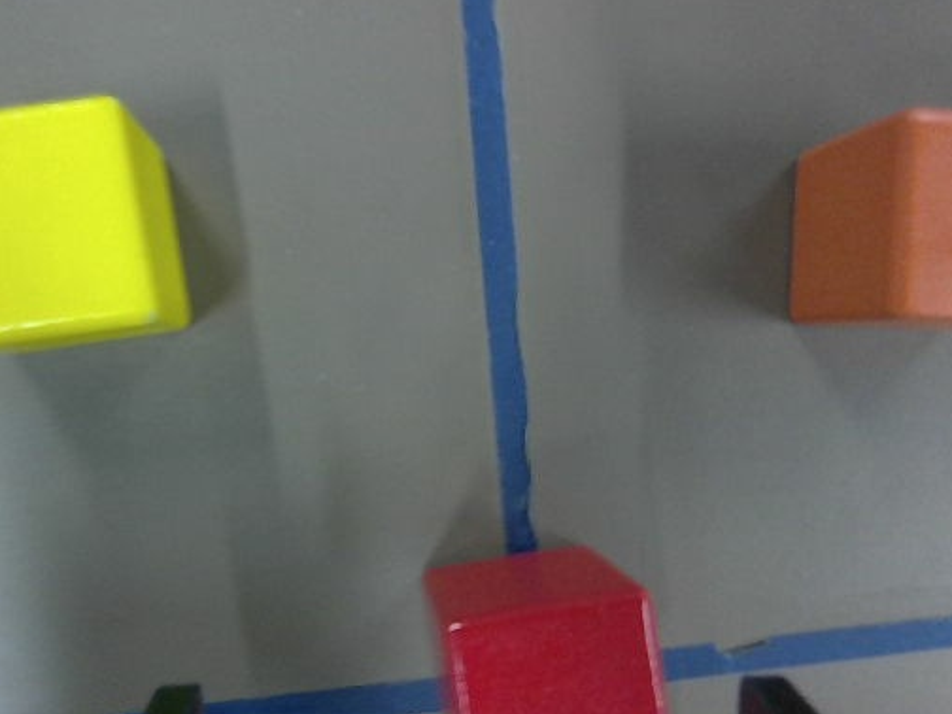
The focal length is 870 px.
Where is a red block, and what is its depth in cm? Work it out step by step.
Pixel: (548, 633)
Edges: (449, 697), (661, 658)
Apparent size = √((661 − 449)² + (697 − 658)²) = 216 px
Physical size ≈ 5.0 cm
Depth = focal length × physical size / apparent size = 870 × 5.0 / 216 = 20.1 cm
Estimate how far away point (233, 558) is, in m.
0.254
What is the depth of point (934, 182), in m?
0.215
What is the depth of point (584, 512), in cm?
26.1
